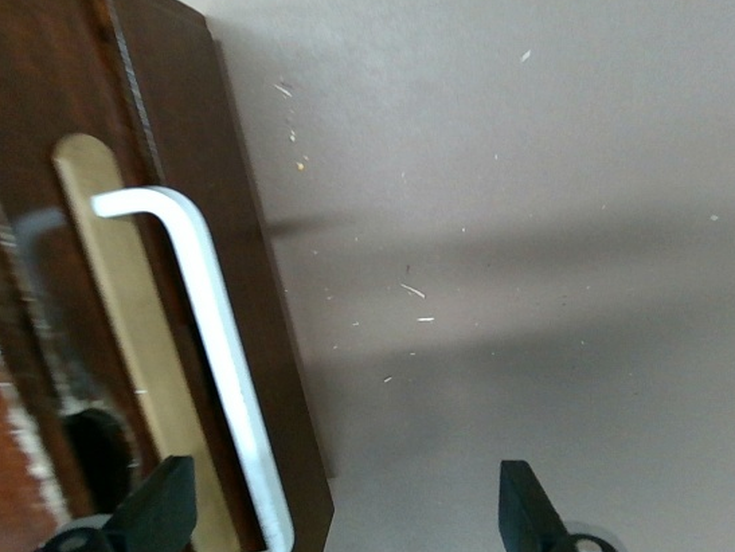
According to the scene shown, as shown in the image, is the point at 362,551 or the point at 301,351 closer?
the point at 301,351

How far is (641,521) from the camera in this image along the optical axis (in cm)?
35.9

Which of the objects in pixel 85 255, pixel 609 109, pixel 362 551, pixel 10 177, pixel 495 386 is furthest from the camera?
pixel 362 551

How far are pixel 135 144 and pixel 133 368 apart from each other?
9.0 cm

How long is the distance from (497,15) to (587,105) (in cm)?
7.1

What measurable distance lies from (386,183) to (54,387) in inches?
8.56

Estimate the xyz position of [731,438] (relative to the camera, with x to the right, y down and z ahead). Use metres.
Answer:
(0.239, 0.107, 0.336)

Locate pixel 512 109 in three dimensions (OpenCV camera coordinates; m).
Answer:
(0.083, -0.095, 0.301)

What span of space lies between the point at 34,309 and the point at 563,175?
273mm

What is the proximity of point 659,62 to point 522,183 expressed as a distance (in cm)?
9.5

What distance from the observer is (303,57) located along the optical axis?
306 millimetres

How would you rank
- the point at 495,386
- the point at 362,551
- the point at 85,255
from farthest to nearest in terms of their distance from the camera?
the point at 362,551, the point at 495,386, the point at 85,255

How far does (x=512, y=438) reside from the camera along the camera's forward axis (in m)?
0.35

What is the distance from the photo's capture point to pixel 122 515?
119mm

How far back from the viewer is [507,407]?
348 millimetres

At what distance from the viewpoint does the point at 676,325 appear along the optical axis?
0.32 m

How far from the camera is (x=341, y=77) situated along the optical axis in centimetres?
30.7

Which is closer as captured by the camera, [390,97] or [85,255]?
[85,255]

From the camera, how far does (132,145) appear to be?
20.7cm

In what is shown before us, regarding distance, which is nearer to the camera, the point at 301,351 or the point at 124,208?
the point at 124,208

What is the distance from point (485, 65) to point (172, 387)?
0.775 ft

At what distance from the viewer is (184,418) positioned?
0.674ft

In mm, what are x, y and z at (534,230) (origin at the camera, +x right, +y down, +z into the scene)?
(101, -28, 317)
